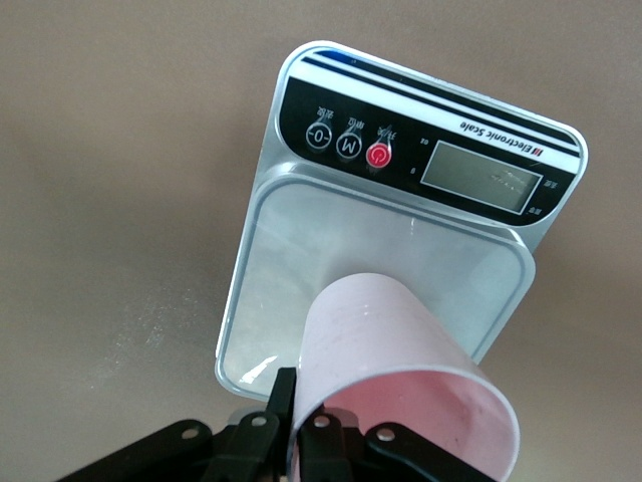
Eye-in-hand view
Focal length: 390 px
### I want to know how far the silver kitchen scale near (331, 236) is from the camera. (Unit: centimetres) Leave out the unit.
19

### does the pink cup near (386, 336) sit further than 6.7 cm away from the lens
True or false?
true

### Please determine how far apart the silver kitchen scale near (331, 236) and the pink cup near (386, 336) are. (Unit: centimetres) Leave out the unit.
6

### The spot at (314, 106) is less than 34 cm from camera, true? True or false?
true

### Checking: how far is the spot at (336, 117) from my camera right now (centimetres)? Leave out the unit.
18

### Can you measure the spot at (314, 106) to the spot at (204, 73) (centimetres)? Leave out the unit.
6

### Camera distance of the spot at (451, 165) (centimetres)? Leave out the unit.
19

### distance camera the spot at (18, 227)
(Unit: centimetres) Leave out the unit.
23

